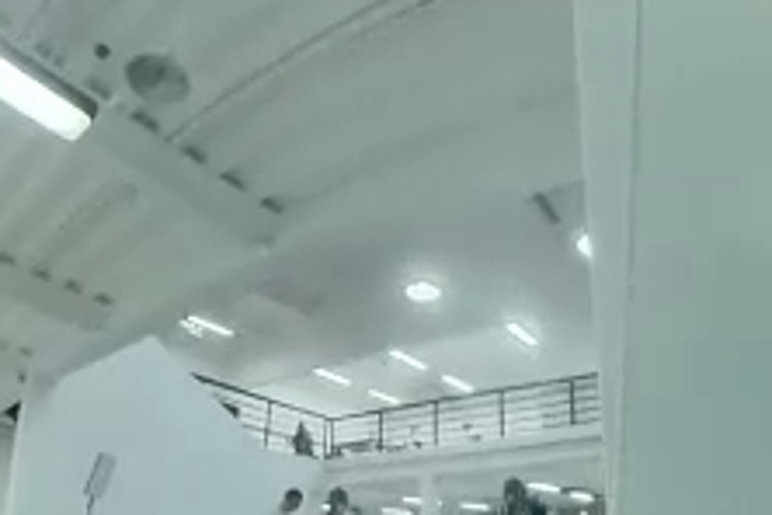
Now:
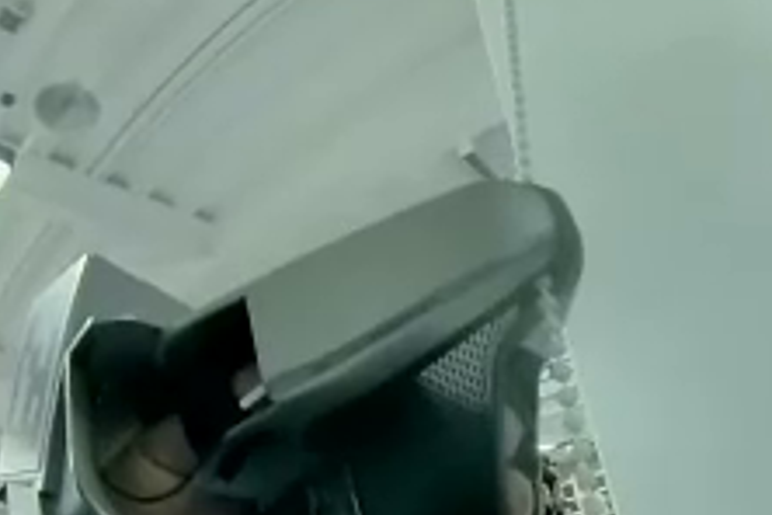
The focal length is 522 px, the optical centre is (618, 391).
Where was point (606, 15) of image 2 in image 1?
[714, 206]
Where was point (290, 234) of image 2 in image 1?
[350, 244]
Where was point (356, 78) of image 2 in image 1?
[445, 109]
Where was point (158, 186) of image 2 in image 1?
[232, 167]
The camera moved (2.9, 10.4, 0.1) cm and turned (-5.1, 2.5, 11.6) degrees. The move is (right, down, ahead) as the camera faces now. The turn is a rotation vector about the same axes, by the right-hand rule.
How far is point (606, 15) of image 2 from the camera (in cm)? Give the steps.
Match in image 1: (714, 206)
Lens distortion: too large to triangulate
Estimated depth ≈ 32.5 cm
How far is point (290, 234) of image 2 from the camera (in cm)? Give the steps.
Match in image 1: (350, 244)
Lens distortion: too large to triangulate
Estimated depth ≈ 190.7 cm
